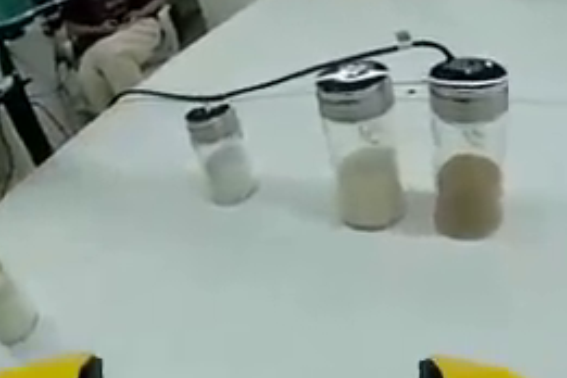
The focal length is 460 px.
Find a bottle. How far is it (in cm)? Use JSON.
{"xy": [213, 127], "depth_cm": 38.9}
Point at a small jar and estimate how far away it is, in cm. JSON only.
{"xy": [355, 92], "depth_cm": 29.5}
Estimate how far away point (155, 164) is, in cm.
53.2
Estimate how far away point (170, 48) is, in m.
2.299
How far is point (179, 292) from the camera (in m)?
0.348
